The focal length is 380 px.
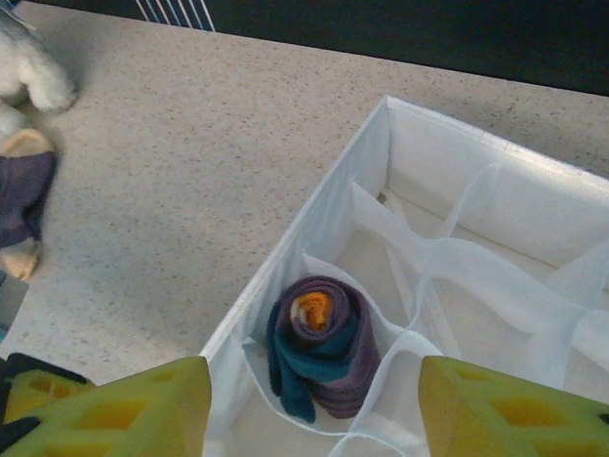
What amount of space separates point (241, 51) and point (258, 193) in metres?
0.207

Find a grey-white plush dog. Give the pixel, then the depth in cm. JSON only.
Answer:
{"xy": [24, 64], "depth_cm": 42.9}

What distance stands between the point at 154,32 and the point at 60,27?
162 millimetres

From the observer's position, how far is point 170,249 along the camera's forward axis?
36.2 cm

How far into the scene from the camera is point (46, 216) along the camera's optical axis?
1.338 ft

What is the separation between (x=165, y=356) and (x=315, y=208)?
0.187 meters

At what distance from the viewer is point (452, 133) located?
0.246 meters

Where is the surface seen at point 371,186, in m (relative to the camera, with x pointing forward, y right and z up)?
(0.314, 0.055, 0.035)

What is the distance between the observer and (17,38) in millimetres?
417

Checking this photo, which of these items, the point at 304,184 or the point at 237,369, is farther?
the point at 304,184

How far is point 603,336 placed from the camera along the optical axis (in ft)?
0.685

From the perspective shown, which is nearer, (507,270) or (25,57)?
(507,270)

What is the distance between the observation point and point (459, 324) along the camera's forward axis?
288mm

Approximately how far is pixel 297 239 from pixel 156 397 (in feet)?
0.560

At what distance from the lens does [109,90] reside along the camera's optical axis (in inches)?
18.82

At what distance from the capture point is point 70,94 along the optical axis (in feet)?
1.544

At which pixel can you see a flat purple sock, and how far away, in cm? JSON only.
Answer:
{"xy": [17, 201], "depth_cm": 40.7}

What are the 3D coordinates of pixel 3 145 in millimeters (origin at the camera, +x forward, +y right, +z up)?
(444, -349, 97)

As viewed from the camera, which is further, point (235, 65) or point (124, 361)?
point (235, 65)
